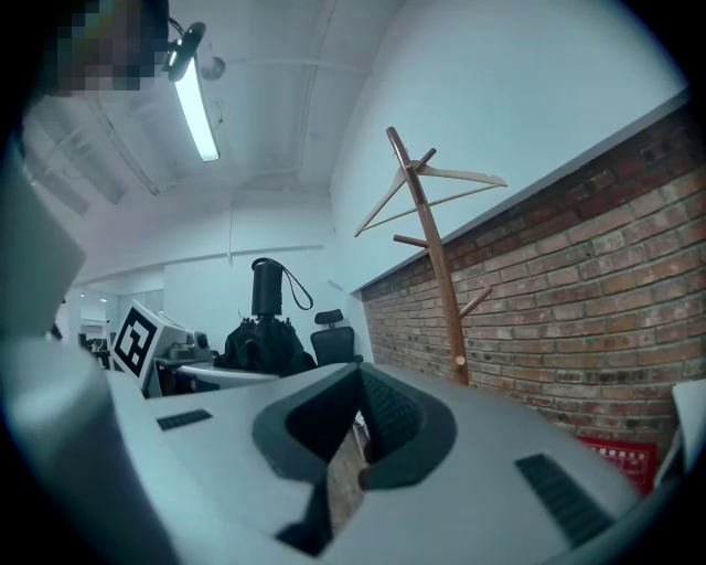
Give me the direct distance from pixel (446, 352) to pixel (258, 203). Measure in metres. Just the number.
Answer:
2.76
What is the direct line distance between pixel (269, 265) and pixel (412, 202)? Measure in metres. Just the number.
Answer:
0.87
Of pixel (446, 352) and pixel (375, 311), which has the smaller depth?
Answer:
pixel (446, 352)
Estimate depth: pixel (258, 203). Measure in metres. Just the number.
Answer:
2.08
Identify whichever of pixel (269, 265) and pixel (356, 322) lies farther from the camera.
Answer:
pixel (356, 322)
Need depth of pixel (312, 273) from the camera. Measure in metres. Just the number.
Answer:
2.13
